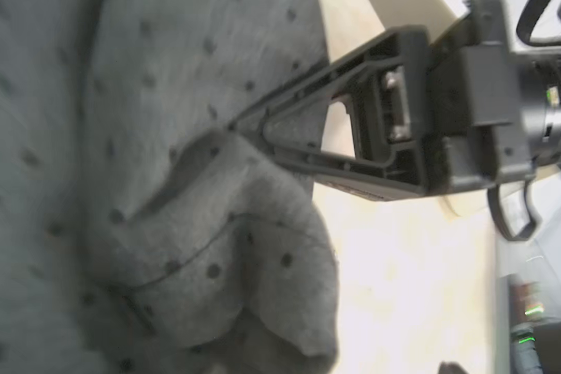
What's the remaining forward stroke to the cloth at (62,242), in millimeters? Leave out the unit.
21
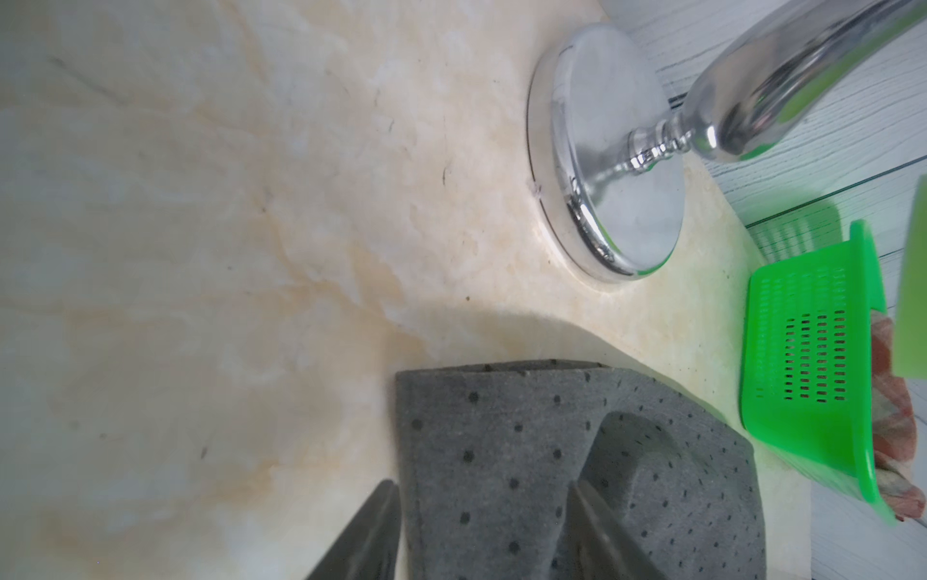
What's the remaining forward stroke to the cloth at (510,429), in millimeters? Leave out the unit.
38
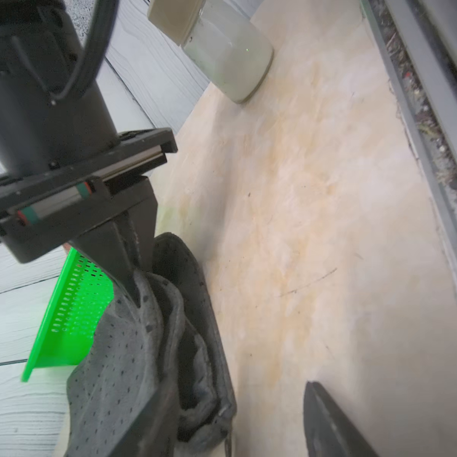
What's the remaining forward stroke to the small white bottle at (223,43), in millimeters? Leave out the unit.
230
